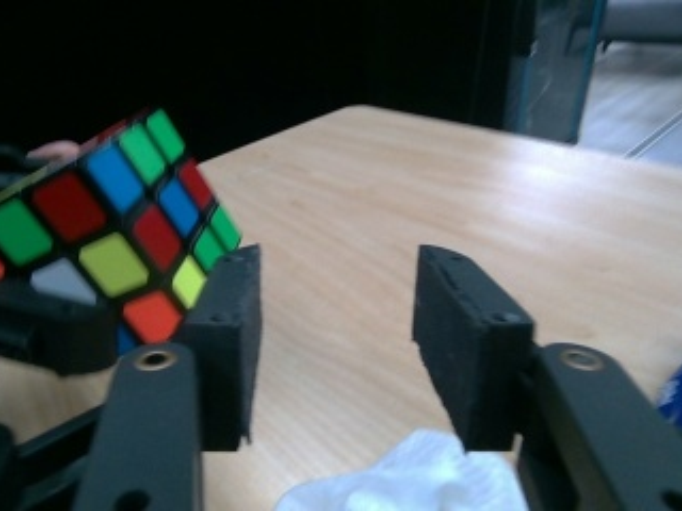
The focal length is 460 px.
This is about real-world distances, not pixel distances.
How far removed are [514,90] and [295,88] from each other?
25.11 inches

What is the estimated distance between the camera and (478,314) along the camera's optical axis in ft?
0.25

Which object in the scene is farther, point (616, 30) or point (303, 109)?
point (616, 30)

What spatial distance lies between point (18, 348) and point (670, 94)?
2.96 metres

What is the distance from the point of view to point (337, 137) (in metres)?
0.55

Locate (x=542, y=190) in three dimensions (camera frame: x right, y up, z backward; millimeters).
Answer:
(168, 55, -404)

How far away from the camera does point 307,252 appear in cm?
35.0

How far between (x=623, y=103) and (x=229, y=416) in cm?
278.5

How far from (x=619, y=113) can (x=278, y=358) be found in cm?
248.3

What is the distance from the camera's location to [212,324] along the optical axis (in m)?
0.07

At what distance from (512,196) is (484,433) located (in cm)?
35.0

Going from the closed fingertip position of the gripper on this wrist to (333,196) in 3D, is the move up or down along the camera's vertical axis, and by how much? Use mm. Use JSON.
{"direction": "up", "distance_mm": 60}

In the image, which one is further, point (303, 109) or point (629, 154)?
point (629, 154)

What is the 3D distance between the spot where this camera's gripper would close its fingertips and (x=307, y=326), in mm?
174

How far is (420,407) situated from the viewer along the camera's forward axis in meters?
0.23

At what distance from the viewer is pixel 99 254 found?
0.12 m

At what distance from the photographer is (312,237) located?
0.37 metres

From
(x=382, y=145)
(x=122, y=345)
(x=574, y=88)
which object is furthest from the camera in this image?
(x=574, y=88)

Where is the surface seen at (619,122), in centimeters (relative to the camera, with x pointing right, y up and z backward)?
(123.0, 59.4, -216.2)

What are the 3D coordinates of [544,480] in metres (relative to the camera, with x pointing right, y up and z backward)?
(0.029, -0.032, -0.069)

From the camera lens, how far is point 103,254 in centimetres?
12.0

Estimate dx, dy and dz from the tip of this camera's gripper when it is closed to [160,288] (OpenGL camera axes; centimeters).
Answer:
(-5.0, -0.3, -1.4)

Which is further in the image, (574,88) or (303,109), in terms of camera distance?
(574,88)

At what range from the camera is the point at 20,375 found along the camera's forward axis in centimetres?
26.2

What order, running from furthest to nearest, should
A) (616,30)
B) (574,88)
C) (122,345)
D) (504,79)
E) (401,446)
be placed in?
(616,30) > (574,88) > (504,79) > (401,446) > (122,345)

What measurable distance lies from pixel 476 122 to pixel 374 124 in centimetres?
92.0

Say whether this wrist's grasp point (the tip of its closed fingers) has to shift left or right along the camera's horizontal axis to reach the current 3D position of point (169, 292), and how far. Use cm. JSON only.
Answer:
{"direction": "left", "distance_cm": 4.8}
